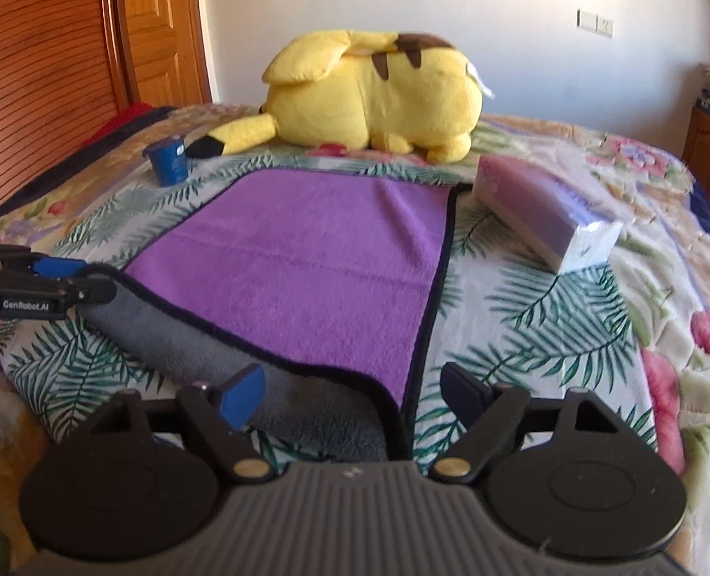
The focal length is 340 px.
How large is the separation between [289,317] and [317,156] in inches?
12.59

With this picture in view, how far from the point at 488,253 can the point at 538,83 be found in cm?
133.9

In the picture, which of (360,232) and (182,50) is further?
(182,50)

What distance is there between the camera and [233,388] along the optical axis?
0.101 meters

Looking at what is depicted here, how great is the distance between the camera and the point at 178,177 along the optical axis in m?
0.439

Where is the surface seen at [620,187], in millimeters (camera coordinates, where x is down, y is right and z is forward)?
(-182, 478, 456)

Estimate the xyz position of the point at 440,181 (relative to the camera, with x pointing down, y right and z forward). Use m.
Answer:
(-0.131, 0.105, 0.395)

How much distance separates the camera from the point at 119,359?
0.208 metres

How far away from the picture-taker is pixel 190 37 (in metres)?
1.262

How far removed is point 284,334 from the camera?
8.80 inches

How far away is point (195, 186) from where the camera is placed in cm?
42.8

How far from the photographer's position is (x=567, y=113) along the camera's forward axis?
1.132 m

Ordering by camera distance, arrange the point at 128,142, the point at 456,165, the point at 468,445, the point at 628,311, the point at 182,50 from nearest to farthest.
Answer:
the point at 468,445 < the point at 628,311 < the point at 456,165 < the point at 128,142 < the point at 182,50

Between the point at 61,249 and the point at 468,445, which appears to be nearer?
the point at 468,445

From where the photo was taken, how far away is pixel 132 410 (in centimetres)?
7.1

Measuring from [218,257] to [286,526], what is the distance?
28.1 centimetres

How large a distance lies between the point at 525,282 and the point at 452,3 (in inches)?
55.42

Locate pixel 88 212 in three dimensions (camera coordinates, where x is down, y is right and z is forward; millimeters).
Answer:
(-128, -447, 434)

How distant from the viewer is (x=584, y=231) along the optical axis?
9.32 inches

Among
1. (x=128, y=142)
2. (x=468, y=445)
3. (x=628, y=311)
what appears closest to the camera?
(x=468, y=445)

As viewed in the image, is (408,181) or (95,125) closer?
(408,181)

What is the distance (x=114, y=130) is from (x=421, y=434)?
93.9 centimetres

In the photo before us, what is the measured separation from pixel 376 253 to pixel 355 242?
2.4 centimetres
